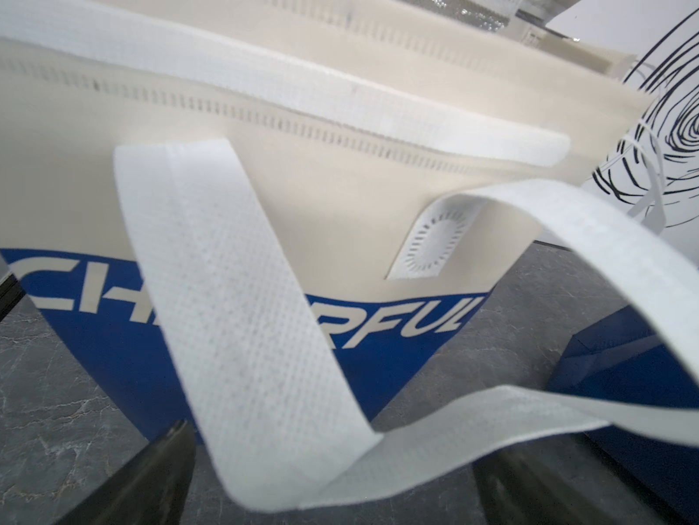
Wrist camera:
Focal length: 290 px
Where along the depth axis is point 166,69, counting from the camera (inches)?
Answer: About 2.5 inches.
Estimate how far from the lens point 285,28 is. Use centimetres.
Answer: Its depth is about 6.2 centimetres.
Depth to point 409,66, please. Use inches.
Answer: The depth is 2.8 inches.
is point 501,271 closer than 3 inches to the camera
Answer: No
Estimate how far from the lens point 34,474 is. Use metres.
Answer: Around 0.186 metres.
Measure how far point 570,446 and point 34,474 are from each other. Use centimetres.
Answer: Somewhere around 47.2 centimetres.
